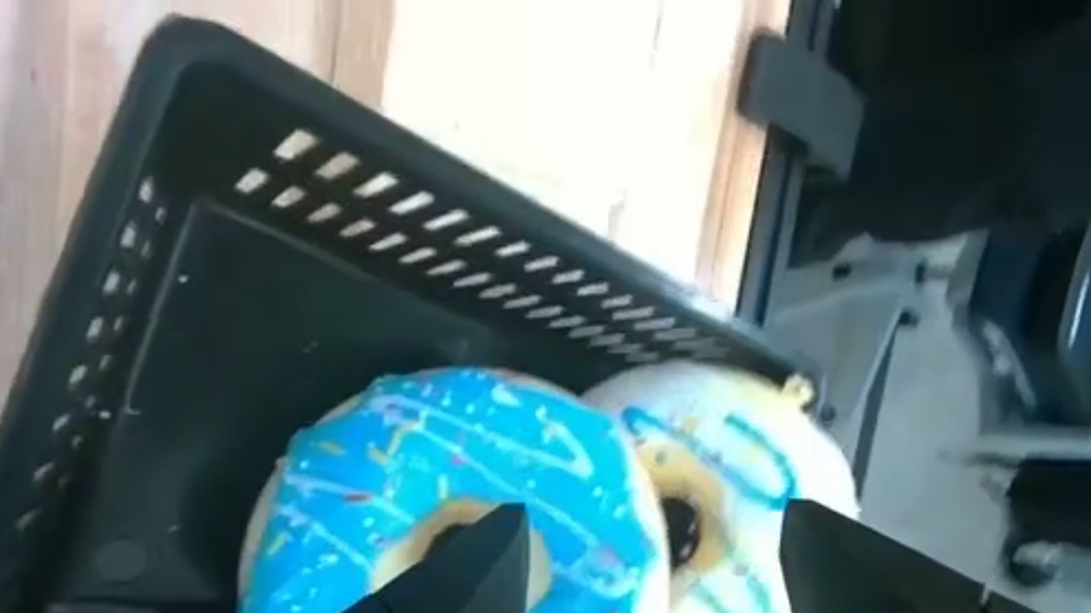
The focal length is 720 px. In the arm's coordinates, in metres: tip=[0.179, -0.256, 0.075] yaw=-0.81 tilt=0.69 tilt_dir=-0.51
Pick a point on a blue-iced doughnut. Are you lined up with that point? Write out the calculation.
Blue-iced doughnut: pixel (448, 510)
Spot straight below the gripper: (530, 478)
Offset right in the picture ≈ -0.014 m
Offset up in the picture ≈ -0.006 m
Picture right, in the arm's axes = (cos(yaw), sin(yaw)) = (cos(-0.81), sin(-0.81)) = (0.689, -0.724)
Picture up, in the arm's axes = (-sin(yaw), cos(yaw)) = (0.724, 0.689)
Move = offset right × picture right + offset up × picture up = -0.014 × (0.689, -0.724) + (-0.006) × (0.724, 0.689) = (-0.014, 0.006) m
Goal = tip + move = (0.179, -0.256) + (-0.014, 0.006) = (0.165, -0.250) m
Length of the move = √((-0.014)² + 0.006²) = 0.015 m
Lined up (within 0.02 m)? 0.015 < 0.02, so yes
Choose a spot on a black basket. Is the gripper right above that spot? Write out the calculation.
Black basket: pixel (155, 398)
Spot straight below the gripper: (530, 478)
Offset right in the picture ≈ -0.056 m
Offset up in the picture ≈ 0.015 m
Picture right, in the arm's axes = (cos(yaw), sin(yaw)) = (cos(-0.81), sin(-0.81)) = (0.689, -0.724)
Picture up, in the arm's axes = (-sin(yaw), cos(yaw)) = (0.724, 0.689)
Move = offset right × picture right + offset up × picture up = -0.056 × (0.689, -0.724) + 0.015 × (0.724, 0.689) = (-0.028, 0.051) m
Goal = tip + move = (0.179, -0.256) + (-0.028, 0.051) = (0.151, -0.205) m
Length of the move = √((-0.028)² + 0.051²) = 0.058 m
Lined up (within 0.02 m)? 0.058 ≥ 0.02, so no
